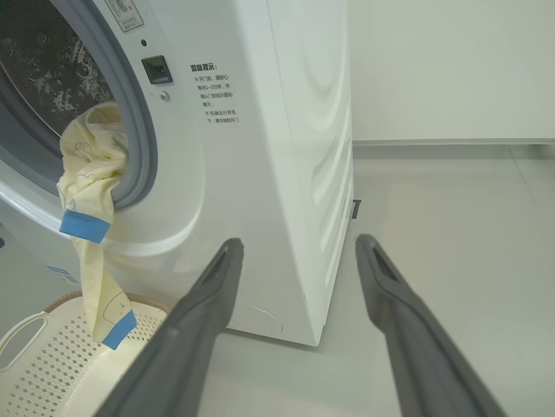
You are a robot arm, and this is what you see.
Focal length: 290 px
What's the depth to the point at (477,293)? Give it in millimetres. 506 mm
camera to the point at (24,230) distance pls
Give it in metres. 0.531 m
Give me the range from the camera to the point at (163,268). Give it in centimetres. 44.7 cm
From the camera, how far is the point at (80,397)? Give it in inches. 20.7 in
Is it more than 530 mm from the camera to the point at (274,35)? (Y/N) N
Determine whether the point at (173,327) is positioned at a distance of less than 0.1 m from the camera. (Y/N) Y
